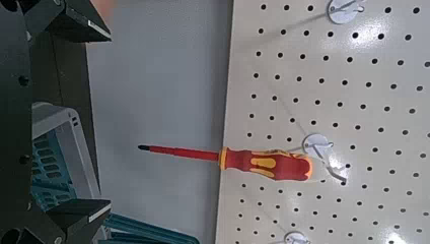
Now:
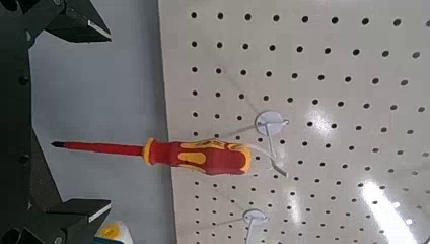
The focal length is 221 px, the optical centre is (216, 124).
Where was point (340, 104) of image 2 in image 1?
[380, 130]
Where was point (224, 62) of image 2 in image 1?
[280, 91]
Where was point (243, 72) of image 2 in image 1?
[296, 100]
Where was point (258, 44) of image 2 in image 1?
[309, 77]
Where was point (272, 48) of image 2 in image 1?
[321, 81]
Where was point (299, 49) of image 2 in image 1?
[344, 82]
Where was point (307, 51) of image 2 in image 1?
[351, 84]
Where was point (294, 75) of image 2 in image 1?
[339, 104]
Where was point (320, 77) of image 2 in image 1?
[362, 106]
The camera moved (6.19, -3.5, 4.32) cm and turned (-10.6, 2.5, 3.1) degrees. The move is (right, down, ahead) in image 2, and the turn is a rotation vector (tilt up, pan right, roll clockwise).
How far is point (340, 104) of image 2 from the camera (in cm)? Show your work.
Match in image 1: (380, 130)
Lens distortion: small
Without the rotation = (380, 130) rotated by (10.6, -2.5, -3.1) degrees = (367, 81)
Shift in x = 367 - 340 = 27 px
Pixels from centre = 367 - 216 = 151 px
Depth = (focal length · move right - pixels from centre · move ahead) / shift = (221 · 6.19 - 151 · 4.32) / 27 = (1367.99 - 652.32) / 27 = 715.67 / 27 = 26.5 cm
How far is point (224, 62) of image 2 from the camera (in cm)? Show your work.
Match in image 1: (280, 91)
Lens distortion: small
Without the rotation = (280, 91) rotated by (10.6, -2.5, -3.1) degrees = (269, 45)
Shift in x = 269 - 224 = 45 px
Pixels from centre = 269 - 216 = 53 px
Depth = (focal length · move right - pixels from centre · move ahead) / shift = (221 · 6.19 - 53 · 4.32) / 45 = (1367.99 - 228.96) / 45 = 1139.03 / 45 = 25.3 cm
